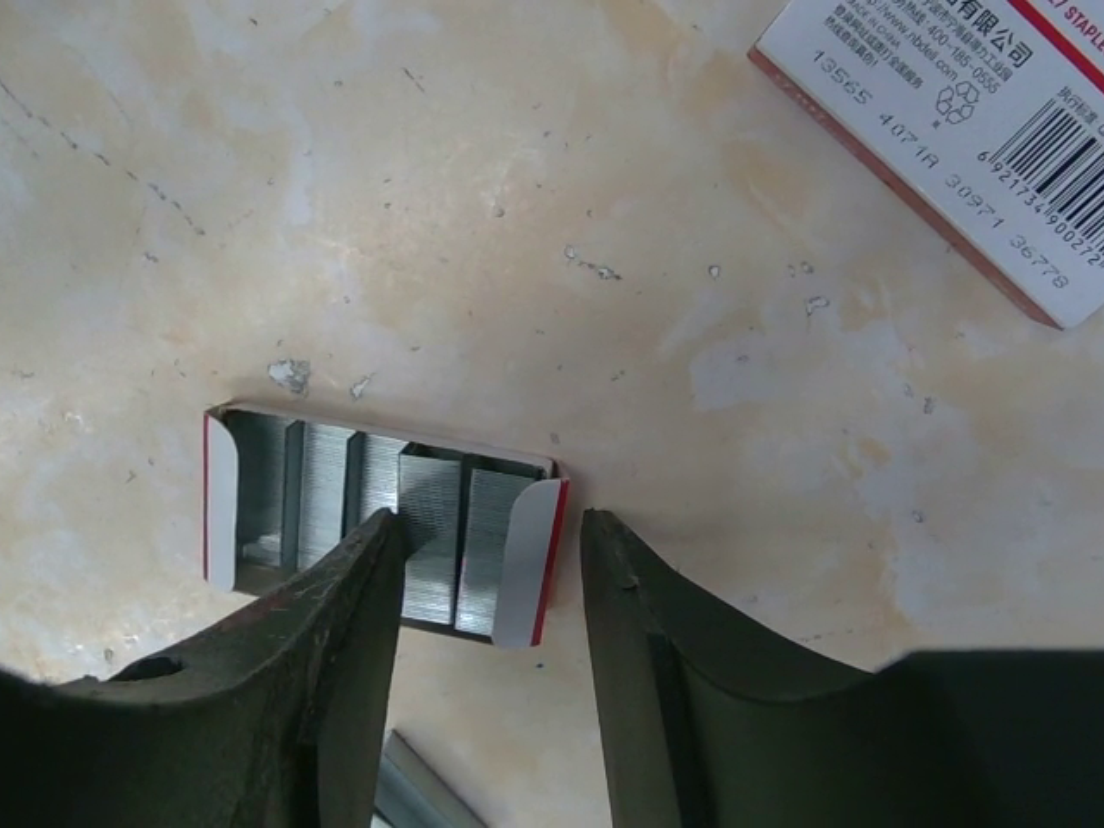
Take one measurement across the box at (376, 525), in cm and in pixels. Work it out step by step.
Real size ≈ 7.0 cm
Edges: (204, 493), (553, 558)
Size in pixels = √((553 − 204)² + (558 − 493)²) = 355 px
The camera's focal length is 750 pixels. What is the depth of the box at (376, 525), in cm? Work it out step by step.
Distance from the camera = focal length × real size / size in pixels = 750 × 7.0 / 355 = 14.8 cm
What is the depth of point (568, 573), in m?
0.16
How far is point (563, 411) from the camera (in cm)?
14.5
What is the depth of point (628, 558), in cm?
11.1
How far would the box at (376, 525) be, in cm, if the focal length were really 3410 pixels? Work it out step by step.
Distance from the camera = focal length × real size / size in pixels = 3410 × 7.0 / 355 = 67.2 cm
